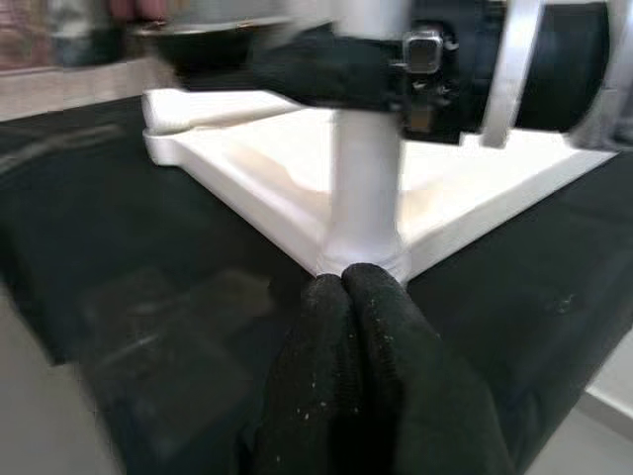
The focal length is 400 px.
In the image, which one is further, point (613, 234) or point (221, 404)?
point (613, 234)

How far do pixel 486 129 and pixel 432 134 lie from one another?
18 mm

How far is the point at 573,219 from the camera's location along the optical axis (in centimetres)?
31.1

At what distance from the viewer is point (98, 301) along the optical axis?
0.240m

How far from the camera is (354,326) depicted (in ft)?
0.244

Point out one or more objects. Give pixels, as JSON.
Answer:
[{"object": "socket", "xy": [364, 259]}]

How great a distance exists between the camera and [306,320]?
75 millimetres

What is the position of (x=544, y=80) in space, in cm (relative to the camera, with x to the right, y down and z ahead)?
(6.8, -5.1, 12.4)

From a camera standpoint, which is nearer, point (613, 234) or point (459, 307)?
point (459, 307)

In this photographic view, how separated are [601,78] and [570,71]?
1.1 cm

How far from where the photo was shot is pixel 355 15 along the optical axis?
0.429ft

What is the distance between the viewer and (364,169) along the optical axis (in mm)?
172

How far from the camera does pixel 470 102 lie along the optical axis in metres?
0.131

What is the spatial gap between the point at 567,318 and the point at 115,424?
0.236m

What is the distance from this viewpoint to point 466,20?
12.3 cm

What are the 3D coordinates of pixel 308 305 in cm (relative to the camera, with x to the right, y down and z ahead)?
(-0.4, 1.3, 8.1)

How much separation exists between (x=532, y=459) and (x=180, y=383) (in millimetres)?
157

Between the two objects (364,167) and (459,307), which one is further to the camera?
(459,307)
